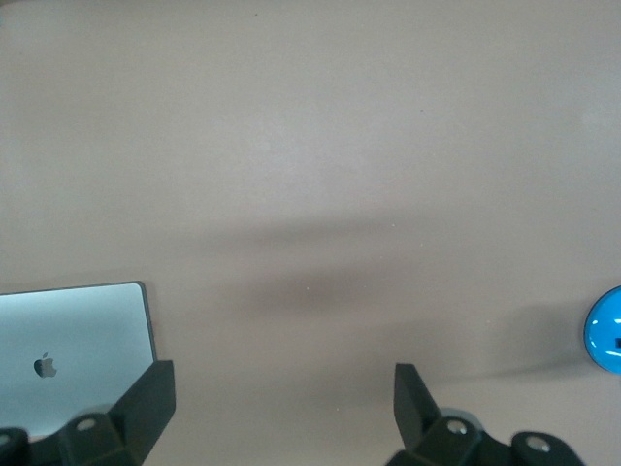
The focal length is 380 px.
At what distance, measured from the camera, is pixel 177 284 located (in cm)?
52.4

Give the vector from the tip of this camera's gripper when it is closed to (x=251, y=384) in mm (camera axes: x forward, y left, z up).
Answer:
(383, 79, -160)

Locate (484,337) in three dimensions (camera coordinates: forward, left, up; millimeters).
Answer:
(548, -252, -151)

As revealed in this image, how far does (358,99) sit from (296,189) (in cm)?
14.6

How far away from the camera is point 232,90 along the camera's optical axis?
1.616 ft

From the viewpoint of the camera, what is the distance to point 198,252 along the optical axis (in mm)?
520

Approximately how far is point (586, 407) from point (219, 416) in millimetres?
555

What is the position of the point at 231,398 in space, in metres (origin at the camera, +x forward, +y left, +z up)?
(0.549, 0.120, -0.241)

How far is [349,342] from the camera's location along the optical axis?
543 mm

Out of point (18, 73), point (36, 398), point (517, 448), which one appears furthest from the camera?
point (36, 398)

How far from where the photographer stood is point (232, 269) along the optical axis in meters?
0.524

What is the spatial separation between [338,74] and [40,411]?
2.073 feet

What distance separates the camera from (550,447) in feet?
0.303

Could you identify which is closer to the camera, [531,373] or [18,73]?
[18,73]

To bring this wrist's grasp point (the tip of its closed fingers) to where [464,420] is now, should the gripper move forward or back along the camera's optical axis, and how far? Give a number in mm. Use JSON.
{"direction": "back", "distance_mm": 57}

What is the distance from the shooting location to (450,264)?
1.746ft

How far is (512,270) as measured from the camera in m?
0.536

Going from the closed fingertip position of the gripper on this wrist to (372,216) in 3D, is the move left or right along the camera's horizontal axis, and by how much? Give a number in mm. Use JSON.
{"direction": "right", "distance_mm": 92}

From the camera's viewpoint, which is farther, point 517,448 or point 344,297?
point 344,297

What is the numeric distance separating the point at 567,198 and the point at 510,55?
0.212 m

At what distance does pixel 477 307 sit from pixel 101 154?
565 mm

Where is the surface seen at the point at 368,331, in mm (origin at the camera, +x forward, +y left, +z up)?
(542, -80, -140)

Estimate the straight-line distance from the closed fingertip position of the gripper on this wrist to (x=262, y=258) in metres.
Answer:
0.365

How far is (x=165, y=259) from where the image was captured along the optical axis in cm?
51.9

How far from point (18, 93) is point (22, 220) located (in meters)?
0.167

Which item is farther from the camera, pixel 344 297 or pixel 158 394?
pixel 344 297

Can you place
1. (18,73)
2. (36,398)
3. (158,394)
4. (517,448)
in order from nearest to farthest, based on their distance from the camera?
(517,448), (158,394), (18,73), (36,398)
